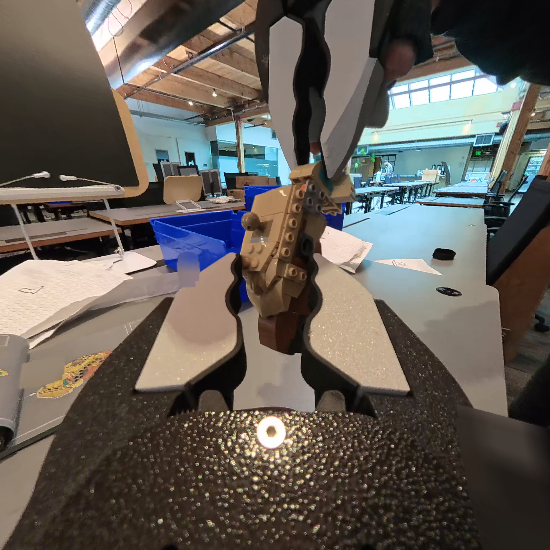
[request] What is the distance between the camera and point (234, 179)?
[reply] It's roughly 297cm from the lens.
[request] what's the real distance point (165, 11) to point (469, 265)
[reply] My estimate is 383cm.
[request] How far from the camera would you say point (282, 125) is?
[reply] I'd estimate 15cm.
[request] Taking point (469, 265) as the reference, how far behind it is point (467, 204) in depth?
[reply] 222cm, approximately.
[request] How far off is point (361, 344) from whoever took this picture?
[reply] Depth: 7cm.
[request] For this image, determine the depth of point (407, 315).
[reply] I'd say 32cm.
